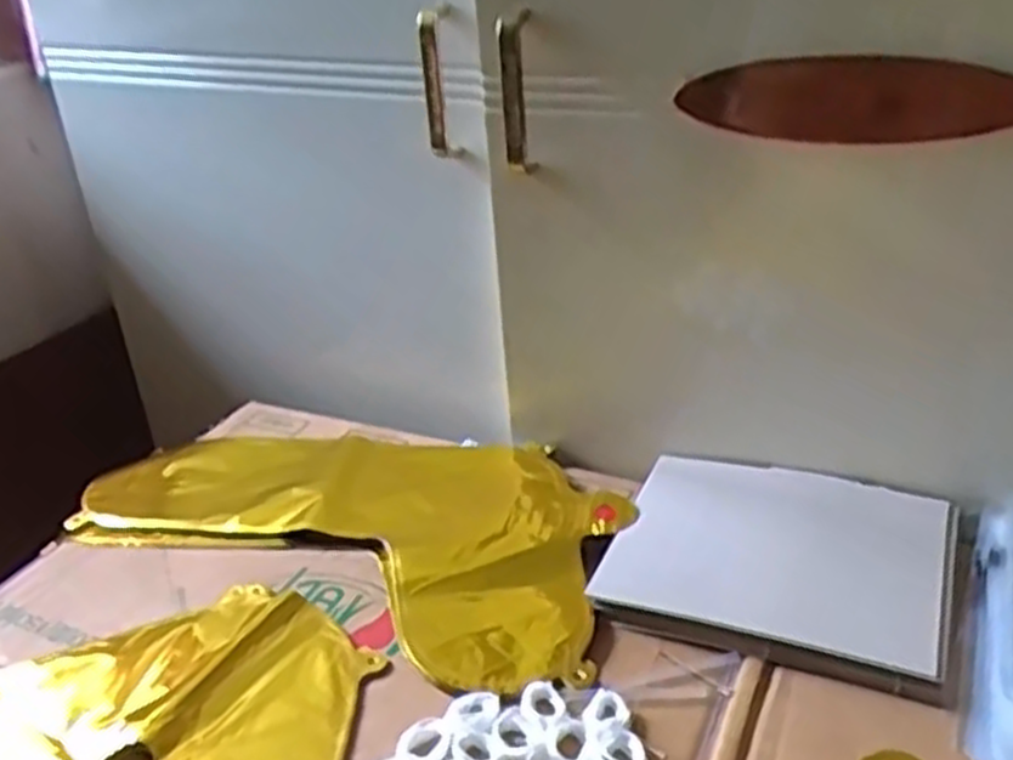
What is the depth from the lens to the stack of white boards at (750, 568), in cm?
59.9
